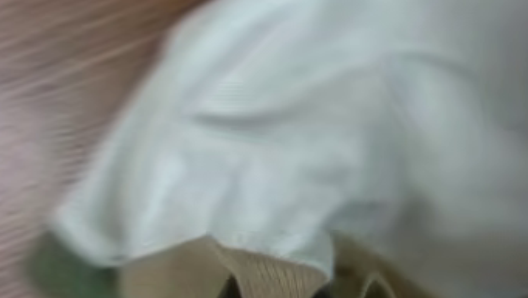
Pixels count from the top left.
Prompt: How much lateral travel brings the tool tip in line with the white garment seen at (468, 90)? Tell me briefly.
Response: I'd say 0.056 meters right.

Prompt: how far forward along the gripper's pointing direction is the white garment relative to the finger tips
Tell me briefly.
Response: About 0.065 meters, forward only.

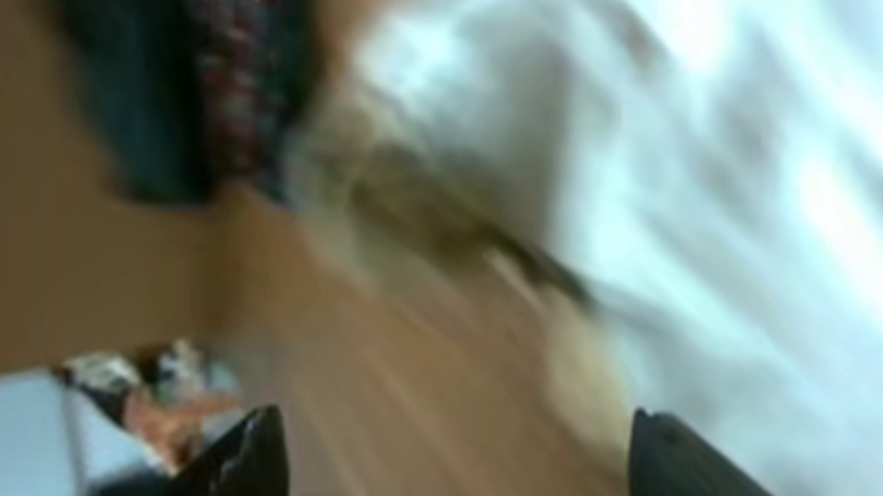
Prompt: How much lateral travel brings the tool tip in line with the white garment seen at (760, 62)? Tell me briefly.
Response: I'd say 0.069 meters right.

Prompt: how far forward along the gripper's pointing direction is the white garment relative to the finger tips
Tell me briefly.
Response: About 0.098 meters, forward only.

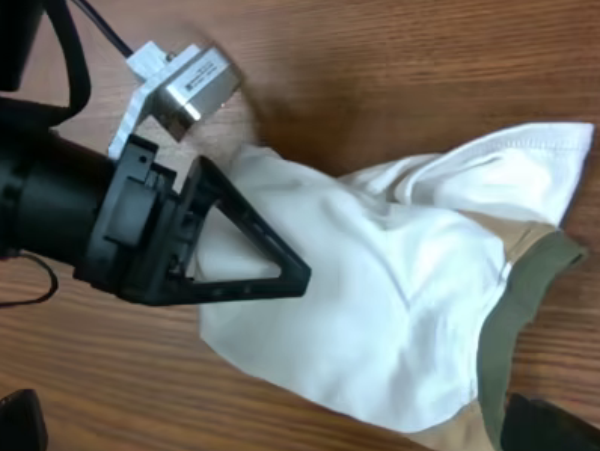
Prompt: How much lateral travel brings the tool tip in line with the white garment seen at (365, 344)? Tell me briefly.
Response: I'd say 0.038 meters right.

Prompt: how far forward along the gripper's pointing direction is the white garment relative to the finger tips
Tell me briefly.
Response: About 0.121 meters, forward only.

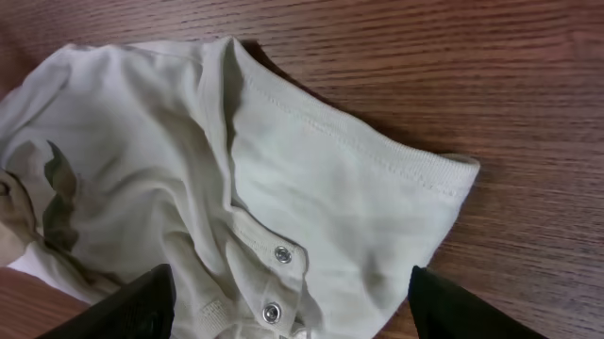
Prompt: How much lateral travel brings the tool tip in line with the white garment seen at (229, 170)? Tell me briefly.
Response: I'd say 0.037 meters left.

Prompt: how far forward along the gripper's pointing direction is the white garment relative to the finger tips
Tell me briefly.
Response: About 0.074 meters, forward only.

